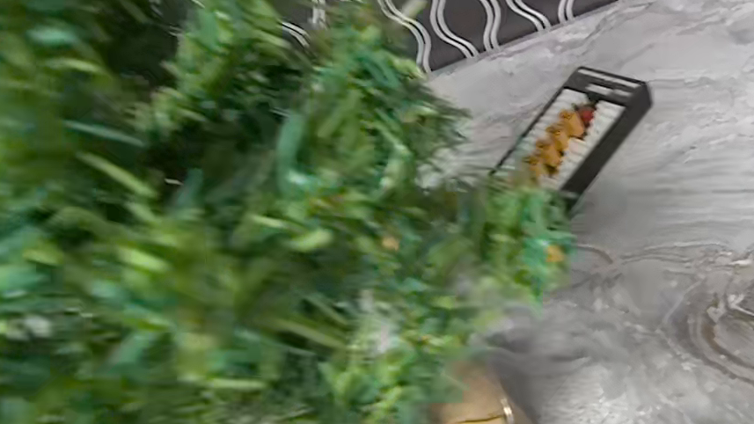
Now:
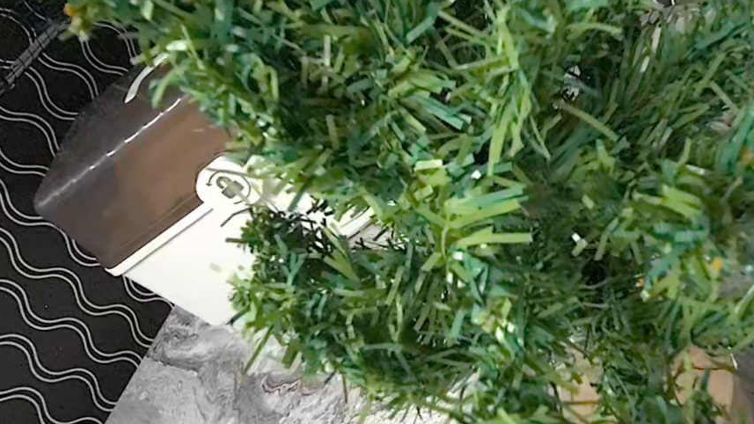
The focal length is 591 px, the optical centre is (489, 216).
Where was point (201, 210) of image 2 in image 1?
out of view
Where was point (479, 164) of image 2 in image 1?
out of view
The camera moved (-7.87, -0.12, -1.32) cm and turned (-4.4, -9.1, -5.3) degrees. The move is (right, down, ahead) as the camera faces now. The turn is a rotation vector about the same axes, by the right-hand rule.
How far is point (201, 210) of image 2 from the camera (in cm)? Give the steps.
Same point in image 1: out of view, so can't triangulate
Depth ~ 55.8 cm
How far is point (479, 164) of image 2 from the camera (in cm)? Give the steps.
Same point in image 1: out of view, so can't triangulate
Depth ~ 14.9 cm
